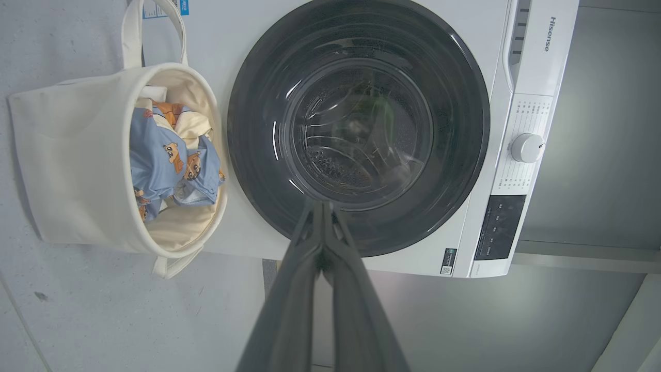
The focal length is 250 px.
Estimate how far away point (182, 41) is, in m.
0.409
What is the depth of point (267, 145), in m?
0.500
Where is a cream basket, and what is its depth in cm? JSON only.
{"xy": [73, 155], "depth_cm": 31.4}
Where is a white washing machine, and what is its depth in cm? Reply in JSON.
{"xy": [537, 57], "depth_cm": 42.1}
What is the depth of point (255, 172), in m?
0.509
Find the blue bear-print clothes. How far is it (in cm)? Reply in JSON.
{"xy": [165, 160], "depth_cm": 34.7}
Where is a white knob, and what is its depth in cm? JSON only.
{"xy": [526, 148], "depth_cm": 45.4}
